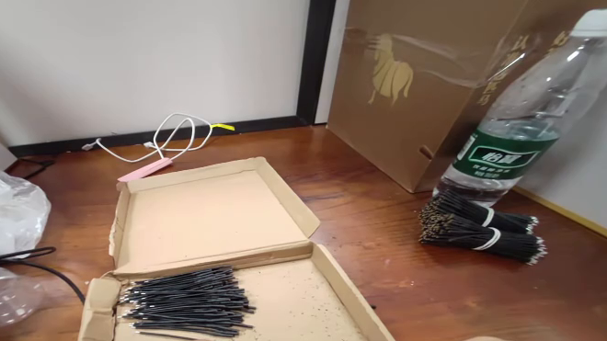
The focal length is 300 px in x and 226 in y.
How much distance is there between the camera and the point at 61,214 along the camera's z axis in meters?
0.34

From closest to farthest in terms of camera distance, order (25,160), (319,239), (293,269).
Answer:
(293,269) → (319,239) → (25,160)

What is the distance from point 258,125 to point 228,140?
0.282 ft

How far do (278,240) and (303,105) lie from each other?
1.496 ft

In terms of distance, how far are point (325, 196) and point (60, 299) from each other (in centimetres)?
36.0

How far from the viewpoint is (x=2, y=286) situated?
0.683 feet

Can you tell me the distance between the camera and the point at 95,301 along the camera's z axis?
19.3 cm

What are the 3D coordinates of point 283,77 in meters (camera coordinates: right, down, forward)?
(-0.047, -0.220, 0.637)

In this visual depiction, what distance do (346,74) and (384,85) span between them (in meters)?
0.12

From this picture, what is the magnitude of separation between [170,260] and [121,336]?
0.10 meters

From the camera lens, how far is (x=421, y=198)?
1.464 ft

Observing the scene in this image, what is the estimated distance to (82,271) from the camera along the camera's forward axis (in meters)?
0.25

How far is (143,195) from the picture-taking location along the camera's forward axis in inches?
15.11

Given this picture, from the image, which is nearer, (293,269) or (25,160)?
(293,269)

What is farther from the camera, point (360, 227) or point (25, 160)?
point (25, 160)

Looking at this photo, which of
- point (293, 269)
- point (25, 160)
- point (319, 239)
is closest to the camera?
point (293, 269)

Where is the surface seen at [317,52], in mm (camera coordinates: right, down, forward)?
(10, -258, 624)

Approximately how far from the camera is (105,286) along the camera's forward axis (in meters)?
0.21

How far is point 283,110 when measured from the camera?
2.230 feet

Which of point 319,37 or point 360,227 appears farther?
point 319,37

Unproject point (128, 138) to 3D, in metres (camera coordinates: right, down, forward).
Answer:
(-0.357, -0.097, 0.585)

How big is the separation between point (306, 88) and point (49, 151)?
0.55 m

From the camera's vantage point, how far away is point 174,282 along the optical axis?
0.24 metres
